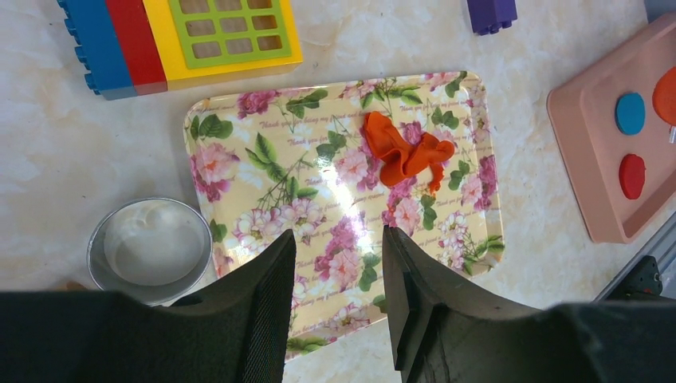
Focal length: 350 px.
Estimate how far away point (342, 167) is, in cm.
30.5
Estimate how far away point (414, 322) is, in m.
0.08
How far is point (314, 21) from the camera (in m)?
0.29
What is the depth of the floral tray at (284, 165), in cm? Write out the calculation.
Actual size ~ 21.5 cm
Edges: (330, 84), (365, 325)
Apparent size = sqrt((365 - 330)**2 + (325 - 84)**2) = 244 px
Depth = focal length * actual size / apparent size = 350 * 21.5 / 244 = 30.8 cm
